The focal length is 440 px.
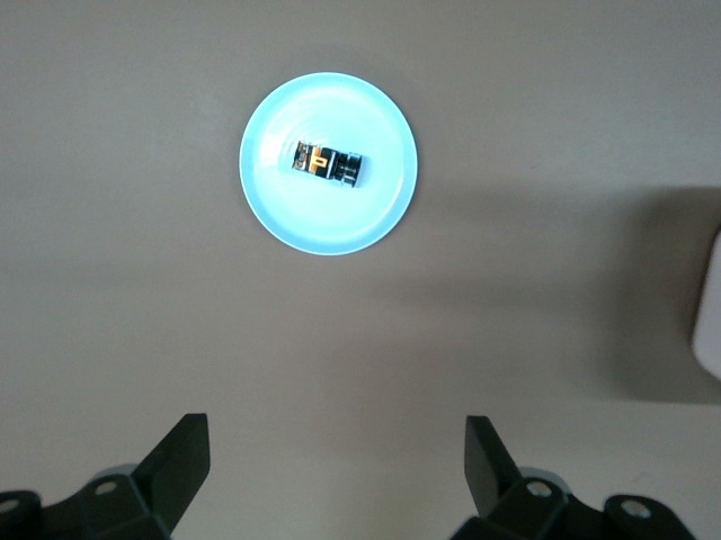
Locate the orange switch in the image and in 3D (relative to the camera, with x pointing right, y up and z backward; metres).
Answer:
(326, 163), at (-0.038, 0.111, -0.434)

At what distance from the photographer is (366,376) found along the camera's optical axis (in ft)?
1.733

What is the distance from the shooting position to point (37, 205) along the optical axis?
487 mm

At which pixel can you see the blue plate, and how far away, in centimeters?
(382, 215), 47.5 centimeters

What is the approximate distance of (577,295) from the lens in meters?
0.499

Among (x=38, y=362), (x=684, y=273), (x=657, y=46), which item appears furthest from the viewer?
(x=38, y=362)

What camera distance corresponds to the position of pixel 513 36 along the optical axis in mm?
438

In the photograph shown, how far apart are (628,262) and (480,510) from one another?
455 millimetres

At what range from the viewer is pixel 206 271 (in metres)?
0.501

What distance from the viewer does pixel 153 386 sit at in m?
0.537

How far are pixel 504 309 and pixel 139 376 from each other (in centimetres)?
44.8

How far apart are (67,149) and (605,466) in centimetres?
74.2

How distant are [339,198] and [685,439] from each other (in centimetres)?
52.0

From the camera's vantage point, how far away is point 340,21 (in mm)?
438

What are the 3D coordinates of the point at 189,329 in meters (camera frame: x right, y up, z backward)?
(-0.207, -0.065, -0.518)

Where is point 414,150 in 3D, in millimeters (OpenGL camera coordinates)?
(51, 129, -450)

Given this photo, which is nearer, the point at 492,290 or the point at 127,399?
the point at 492,290

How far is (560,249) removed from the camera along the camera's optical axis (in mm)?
487

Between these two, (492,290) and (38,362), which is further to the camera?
(38,362)
